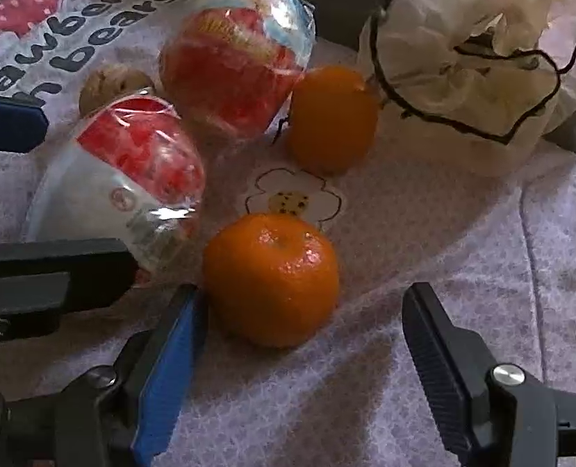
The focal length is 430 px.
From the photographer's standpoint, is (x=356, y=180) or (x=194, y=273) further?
(x=356, y=180)

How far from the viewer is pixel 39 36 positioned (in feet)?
0.652

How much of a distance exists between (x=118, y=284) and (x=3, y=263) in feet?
0.101

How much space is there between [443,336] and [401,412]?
3.6 centimetres

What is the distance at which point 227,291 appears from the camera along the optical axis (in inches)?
4.63

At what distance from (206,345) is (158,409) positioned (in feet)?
0.130

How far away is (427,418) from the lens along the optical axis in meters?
0.115

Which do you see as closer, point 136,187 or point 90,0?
point 136,187

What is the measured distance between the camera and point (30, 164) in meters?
0.152

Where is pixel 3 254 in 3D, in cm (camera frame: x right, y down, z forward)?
(-5.6, 0.6, 7.0)

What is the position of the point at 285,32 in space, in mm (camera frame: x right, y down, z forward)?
(-1, -71, 141)

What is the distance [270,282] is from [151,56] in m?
0.139

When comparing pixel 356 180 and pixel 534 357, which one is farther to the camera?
pixel 356 180

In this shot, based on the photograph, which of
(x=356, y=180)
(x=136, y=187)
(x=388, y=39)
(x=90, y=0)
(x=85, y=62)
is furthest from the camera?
(x=90, y=0)

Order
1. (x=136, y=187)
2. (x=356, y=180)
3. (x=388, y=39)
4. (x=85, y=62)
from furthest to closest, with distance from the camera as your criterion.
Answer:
(x=85, y=62)
(x=356, y=180)
(x=388, y=39)
(x=136, y=187)

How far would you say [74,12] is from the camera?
0.212 metres

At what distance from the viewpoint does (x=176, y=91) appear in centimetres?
13.8

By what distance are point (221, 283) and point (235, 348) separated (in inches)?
0.84

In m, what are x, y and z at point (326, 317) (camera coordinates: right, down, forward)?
(0.011, 0.024, 0.122)

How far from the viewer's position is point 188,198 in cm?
11.9

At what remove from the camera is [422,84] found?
0.131 m

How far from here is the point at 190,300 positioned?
0.113m
